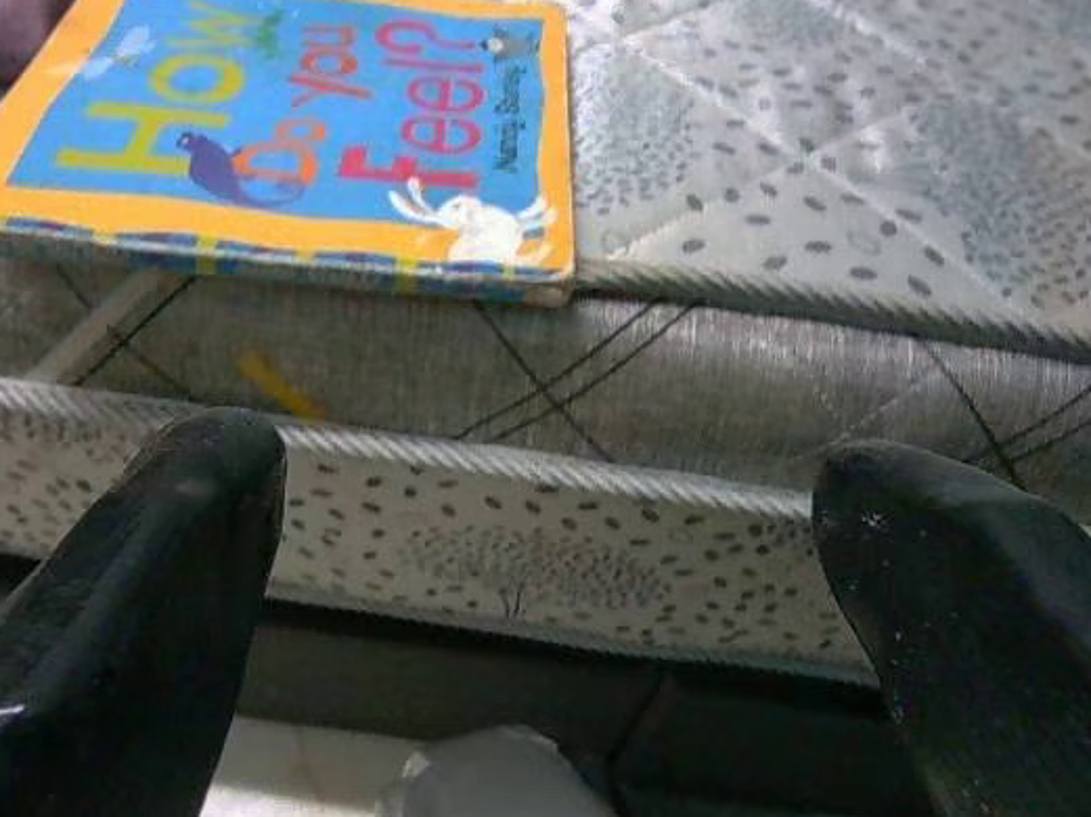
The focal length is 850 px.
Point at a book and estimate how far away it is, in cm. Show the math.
Pixel: (273, 126)
Opposite edges: (12, 88), (571, 156)
Apparent span = sqrt((571 - 12)^2 + (156 - 88)^2) = 563 px
Physical span ≈ 18.7 cm
Distance from the camera = focal length * physical span / apparent span = 850 * 18.7 / 563 = 28.2 cm
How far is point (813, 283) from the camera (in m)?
0.27
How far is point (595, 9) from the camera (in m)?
0.37
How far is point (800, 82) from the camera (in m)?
0.34
